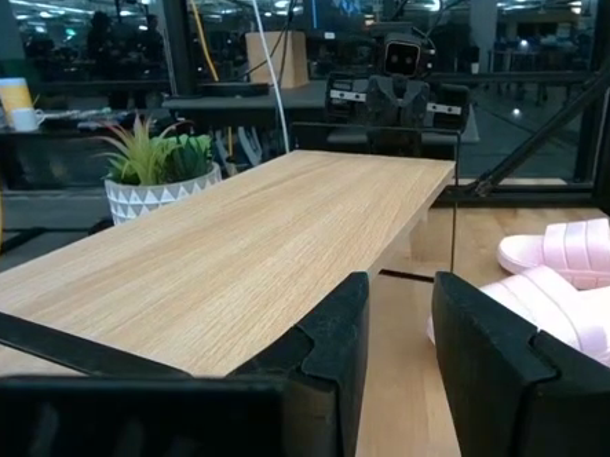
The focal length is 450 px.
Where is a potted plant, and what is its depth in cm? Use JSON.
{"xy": [163, 167], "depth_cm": 51.5}
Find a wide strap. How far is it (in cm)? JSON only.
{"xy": [576, 242], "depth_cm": 51.1}
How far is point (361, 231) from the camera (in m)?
0.31
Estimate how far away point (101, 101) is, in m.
3.46
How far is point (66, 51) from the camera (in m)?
3.43
